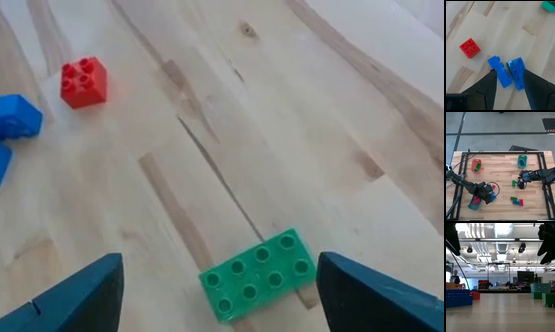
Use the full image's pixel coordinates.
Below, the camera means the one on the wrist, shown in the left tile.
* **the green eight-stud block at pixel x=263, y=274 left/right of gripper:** right
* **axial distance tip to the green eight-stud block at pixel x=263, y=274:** 96 millimetres
